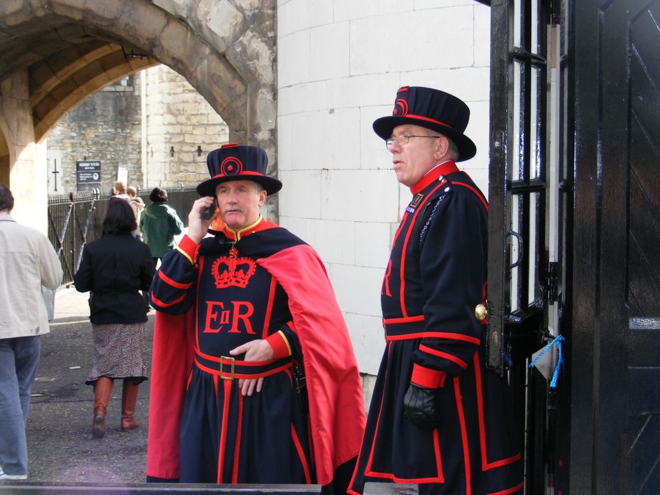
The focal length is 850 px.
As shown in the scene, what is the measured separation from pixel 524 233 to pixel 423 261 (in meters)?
0.32

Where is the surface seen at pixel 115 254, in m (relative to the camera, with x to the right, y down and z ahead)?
(-1.46, 0.05, 5.83)

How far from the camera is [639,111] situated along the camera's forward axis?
2121 millimetres

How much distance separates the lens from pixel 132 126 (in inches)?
1137

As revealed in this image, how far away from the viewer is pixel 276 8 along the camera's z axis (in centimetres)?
682

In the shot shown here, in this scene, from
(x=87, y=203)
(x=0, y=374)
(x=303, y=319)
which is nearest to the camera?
(x=303, y=319)

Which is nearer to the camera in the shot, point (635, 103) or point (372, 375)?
point (635, 103)

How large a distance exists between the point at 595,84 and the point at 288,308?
177 cm

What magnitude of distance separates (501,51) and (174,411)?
212 cm

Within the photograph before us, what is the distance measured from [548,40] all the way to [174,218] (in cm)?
823

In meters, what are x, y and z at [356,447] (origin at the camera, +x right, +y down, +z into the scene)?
(0.11, 0.83, 3.52)

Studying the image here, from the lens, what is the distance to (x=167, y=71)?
19.8 metres

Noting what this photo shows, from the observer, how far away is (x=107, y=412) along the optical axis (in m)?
6.48

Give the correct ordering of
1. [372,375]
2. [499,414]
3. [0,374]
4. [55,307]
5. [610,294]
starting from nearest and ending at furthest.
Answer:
[610,294]
[499,414]
[0,374]
[372,375]
[55,307]

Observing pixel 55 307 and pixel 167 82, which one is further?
pixel 167 82

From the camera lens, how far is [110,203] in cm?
590

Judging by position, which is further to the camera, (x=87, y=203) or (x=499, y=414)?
(x=87, y=203)

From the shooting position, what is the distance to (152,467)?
3.52 meters

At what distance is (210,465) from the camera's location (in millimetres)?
3357

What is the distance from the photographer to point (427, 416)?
2.56 m

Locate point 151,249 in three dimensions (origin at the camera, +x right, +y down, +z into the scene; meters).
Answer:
(-2.17, 0.02, 10.37)

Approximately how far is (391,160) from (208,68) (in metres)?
2.27

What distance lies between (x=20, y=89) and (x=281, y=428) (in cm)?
790
